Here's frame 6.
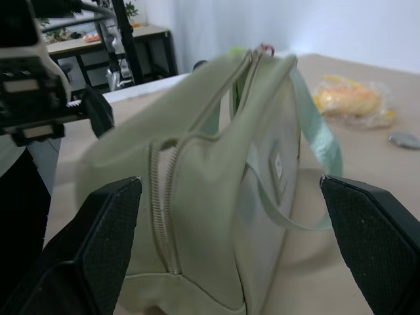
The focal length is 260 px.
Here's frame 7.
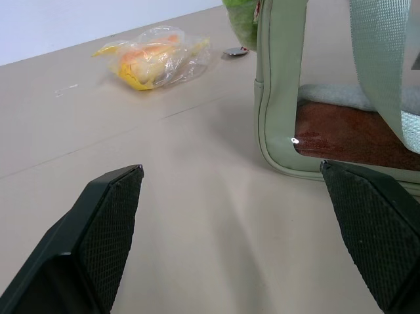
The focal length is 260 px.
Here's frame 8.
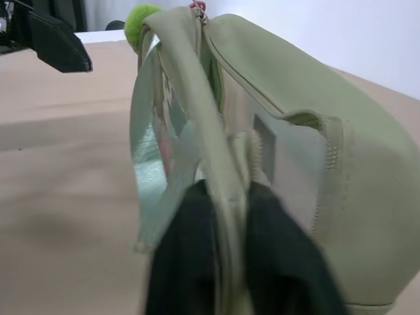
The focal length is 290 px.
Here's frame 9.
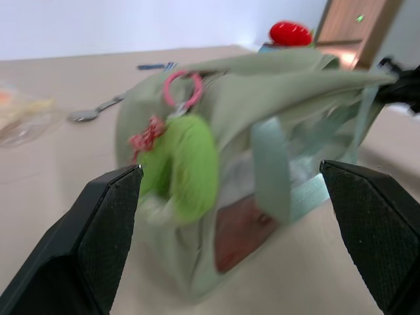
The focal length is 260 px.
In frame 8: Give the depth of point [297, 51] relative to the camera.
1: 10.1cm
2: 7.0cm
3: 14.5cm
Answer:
3
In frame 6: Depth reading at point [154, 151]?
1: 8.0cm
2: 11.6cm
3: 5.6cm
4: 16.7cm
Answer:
2
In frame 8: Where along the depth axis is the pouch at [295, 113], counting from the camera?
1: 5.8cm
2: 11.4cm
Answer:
2
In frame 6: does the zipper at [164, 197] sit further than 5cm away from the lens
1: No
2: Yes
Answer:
2
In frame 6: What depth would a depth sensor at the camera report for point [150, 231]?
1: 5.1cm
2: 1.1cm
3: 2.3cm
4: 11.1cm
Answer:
4
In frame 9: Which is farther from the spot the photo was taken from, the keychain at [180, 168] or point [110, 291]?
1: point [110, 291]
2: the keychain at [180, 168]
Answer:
2
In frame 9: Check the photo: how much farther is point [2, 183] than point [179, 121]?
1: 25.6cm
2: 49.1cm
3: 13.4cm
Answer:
3
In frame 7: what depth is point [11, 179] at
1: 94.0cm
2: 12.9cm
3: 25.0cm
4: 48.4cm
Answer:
3
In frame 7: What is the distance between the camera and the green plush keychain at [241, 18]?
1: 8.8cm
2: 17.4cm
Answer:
2
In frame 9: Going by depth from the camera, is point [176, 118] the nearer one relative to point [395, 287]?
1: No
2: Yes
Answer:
1
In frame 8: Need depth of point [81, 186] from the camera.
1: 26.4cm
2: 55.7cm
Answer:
1
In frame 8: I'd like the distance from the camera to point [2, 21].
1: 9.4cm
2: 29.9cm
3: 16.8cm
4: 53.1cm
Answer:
3
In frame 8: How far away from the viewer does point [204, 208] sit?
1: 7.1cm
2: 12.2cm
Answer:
1
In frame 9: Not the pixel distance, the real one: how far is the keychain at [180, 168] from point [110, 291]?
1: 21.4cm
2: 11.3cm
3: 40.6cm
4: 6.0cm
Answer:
4
